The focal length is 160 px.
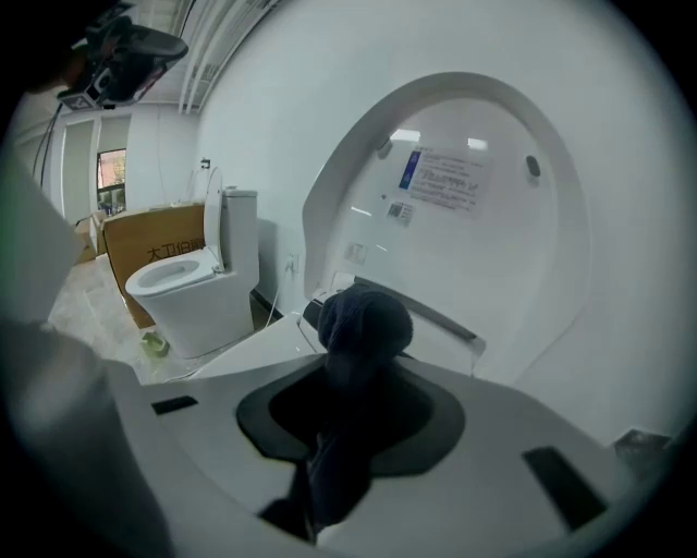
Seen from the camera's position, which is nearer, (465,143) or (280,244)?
(465,143)

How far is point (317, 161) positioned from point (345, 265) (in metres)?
0.356

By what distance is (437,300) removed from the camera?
0.769ft

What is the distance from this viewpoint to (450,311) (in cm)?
22.4

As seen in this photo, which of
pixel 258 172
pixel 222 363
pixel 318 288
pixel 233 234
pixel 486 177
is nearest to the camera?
pixel 486 177

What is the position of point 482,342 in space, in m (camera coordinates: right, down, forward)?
(0.207, 0.106, 0.205)

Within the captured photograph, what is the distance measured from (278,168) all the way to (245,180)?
1.209ft

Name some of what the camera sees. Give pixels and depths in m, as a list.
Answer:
- lid (479, 219): 0.188 m

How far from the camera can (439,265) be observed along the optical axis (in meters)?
0.229

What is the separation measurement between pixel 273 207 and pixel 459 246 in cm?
71.3

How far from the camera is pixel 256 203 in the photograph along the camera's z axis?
1.835ft

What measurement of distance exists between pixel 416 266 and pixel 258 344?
30.4cm

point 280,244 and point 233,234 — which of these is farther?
point 280,244

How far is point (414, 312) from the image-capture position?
0.300 meters

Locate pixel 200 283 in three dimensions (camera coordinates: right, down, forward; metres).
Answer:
(-0.562, 0.032, 0.485)

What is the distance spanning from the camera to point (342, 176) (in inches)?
10.90

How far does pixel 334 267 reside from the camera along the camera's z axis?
0.339 metres

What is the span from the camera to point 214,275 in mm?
530
